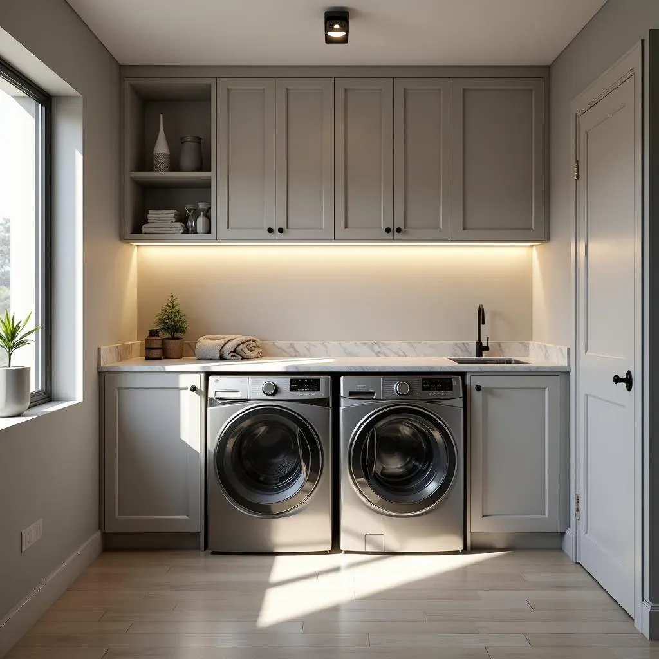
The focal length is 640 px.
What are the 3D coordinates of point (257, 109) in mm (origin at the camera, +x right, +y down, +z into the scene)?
(-383, -1177, 3393)

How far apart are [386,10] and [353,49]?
42 cm

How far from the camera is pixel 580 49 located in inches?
116

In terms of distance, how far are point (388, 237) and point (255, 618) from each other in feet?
6.45

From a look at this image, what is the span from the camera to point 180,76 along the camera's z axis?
11.1ft

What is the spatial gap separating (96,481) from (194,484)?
469 millimetres

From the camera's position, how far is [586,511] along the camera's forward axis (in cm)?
291

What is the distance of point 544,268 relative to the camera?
11.6 feet

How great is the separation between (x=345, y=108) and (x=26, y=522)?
2479mm

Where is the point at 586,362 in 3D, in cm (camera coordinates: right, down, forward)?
(116, 15, 287)

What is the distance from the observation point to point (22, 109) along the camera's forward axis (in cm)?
266

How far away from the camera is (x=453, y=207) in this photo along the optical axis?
339cm

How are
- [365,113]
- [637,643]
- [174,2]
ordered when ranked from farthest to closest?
[365,113] > [174,2] > [637,643]

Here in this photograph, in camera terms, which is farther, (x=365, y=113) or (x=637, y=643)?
(x=365, y=113)

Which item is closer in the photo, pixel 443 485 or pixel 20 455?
pixel 20 455

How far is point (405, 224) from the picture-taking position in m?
3.40

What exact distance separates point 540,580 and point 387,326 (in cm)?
158

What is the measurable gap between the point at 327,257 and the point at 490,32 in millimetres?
1448

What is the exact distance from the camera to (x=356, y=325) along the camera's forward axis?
12.3 ft

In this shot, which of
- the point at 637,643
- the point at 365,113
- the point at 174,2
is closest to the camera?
the point at 637,643

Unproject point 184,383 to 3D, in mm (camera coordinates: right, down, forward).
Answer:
(-708, 262, 3100)

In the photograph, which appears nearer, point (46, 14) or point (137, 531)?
point (46, 14)

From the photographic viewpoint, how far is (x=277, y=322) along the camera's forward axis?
374cm
